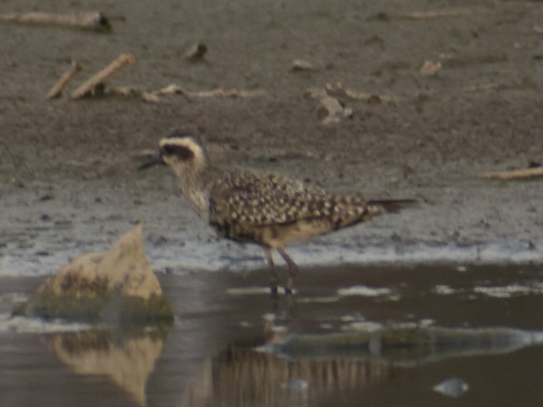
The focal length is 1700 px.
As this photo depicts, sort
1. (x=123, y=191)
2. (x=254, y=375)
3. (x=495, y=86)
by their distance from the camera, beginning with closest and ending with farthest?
1. (x=254, y=375)
2. (x=123, y=191)
3. (x=495, y=86)

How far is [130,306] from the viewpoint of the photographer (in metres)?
8.14

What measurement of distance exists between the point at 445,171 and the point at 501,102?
1905mm

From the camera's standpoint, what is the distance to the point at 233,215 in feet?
29.9

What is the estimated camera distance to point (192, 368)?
7.10 meters

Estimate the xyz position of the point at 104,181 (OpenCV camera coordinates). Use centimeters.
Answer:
(-120, -16, 1228)

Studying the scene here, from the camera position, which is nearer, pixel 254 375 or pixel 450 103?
pixel 254 375

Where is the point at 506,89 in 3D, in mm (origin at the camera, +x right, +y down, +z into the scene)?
(2032, -983, 14726)

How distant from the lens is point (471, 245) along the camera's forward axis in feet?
34.2

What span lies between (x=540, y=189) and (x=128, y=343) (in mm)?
4878

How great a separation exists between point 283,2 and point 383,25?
4.26ft

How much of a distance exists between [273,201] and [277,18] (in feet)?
26.3

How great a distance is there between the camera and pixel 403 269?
31.6 ft

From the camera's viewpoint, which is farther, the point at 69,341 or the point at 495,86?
the point at 495,86

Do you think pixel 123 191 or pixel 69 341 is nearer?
pixel 69 341

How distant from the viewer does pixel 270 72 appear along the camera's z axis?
49.9 ft

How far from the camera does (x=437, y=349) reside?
743 cm

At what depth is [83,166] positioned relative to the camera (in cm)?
1266

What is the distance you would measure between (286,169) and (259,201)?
347 cm

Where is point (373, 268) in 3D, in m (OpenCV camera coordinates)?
(0.58, 0.37, 9.70)

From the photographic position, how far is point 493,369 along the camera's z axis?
7.05m

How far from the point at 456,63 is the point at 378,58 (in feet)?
2.38

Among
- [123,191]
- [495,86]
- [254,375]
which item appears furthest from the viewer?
[495,86]
